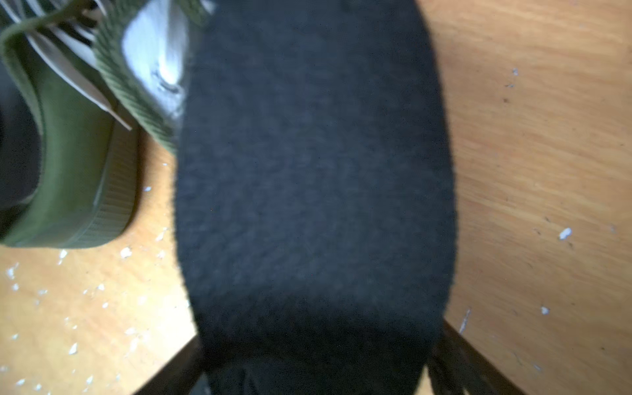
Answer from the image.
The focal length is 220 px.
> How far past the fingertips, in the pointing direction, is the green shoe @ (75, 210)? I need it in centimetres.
approximately 6.8 centimetres
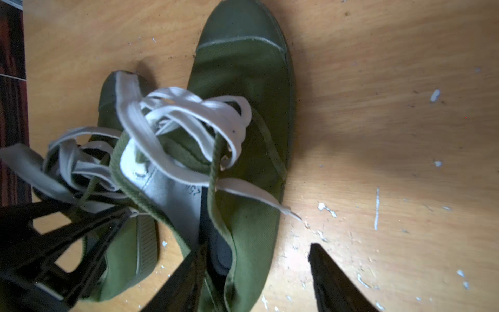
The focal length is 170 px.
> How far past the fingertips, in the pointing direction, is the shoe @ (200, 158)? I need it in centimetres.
approximately 3.0 centimetres
